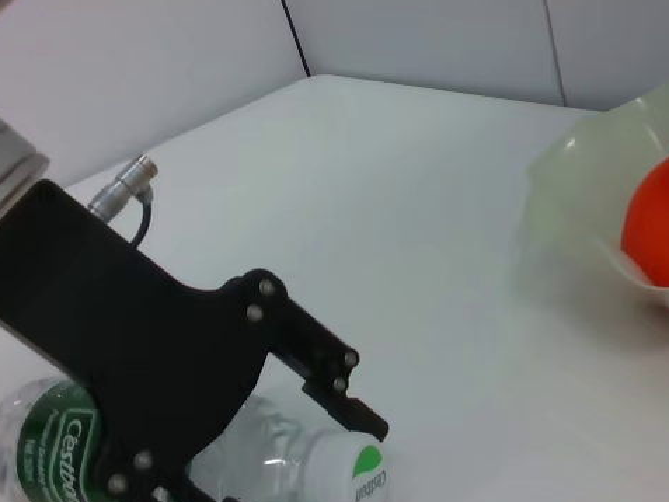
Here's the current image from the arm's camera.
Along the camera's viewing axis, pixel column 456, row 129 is 66.2 cm out.
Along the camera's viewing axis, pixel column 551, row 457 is 32.3 cm out.
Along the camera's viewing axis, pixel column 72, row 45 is 82.4 cm out.
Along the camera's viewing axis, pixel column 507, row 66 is 67.8 cm out.
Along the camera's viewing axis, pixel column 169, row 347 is 27.3 cm out.
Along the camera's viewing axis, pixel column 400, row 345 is 42.4 cm out.
